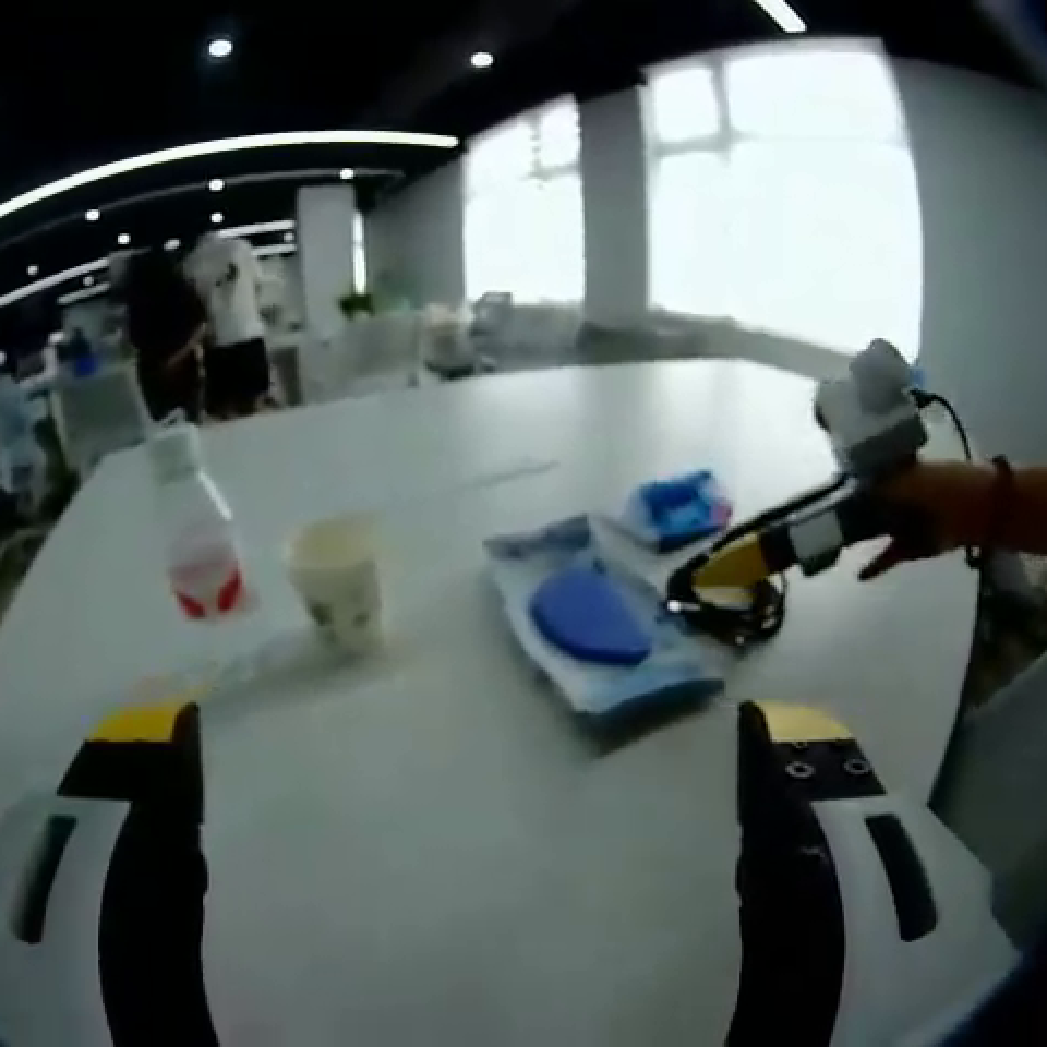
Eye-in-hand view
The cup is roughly 0.052 m across.
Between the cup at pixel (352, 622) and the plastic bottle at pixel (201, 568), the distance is 0.104 m.
